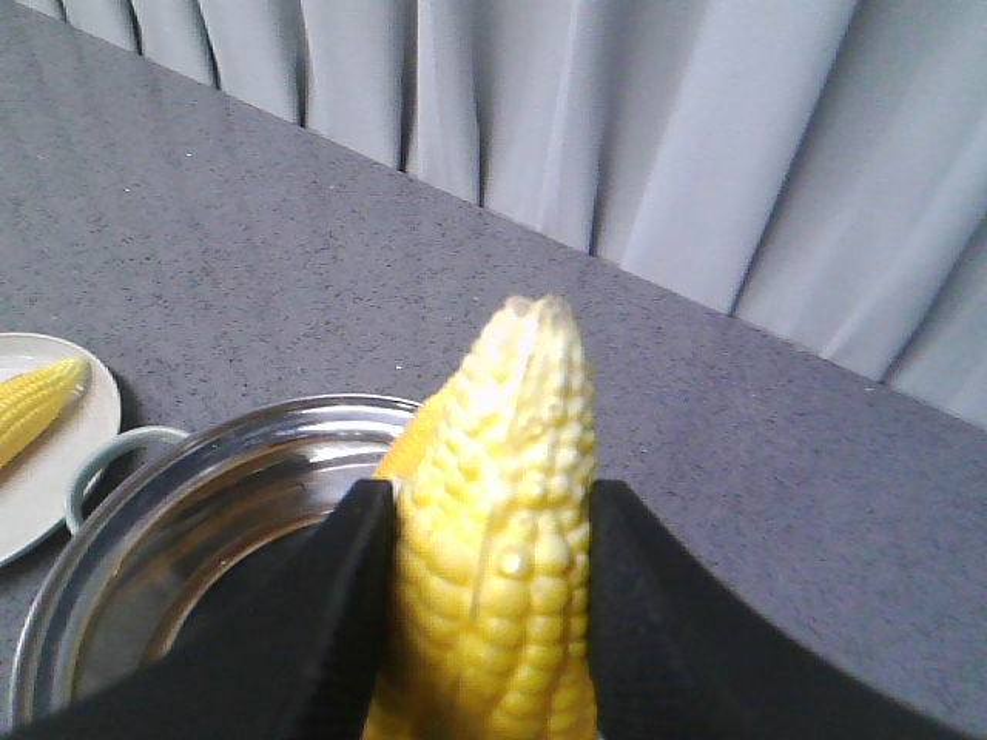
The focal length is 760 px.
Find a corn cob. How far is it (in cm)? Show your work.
Pixel: (485, 655)
Endpoints: (398, 518), (586, 518)
Size in the image = 586 - 398 = 188 px
Actual size: about 2.9 cm
Depth = focal length * actual size / size in the image = 760 * 2.9 / 188 = 11.7 cm
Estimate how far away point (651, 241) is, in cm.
63.8
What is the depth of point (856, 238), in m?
0.56
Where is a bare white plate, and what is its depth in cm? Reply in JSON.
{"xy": [36, 478], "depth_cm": 50.6}
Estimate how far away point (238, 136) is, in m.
0.78
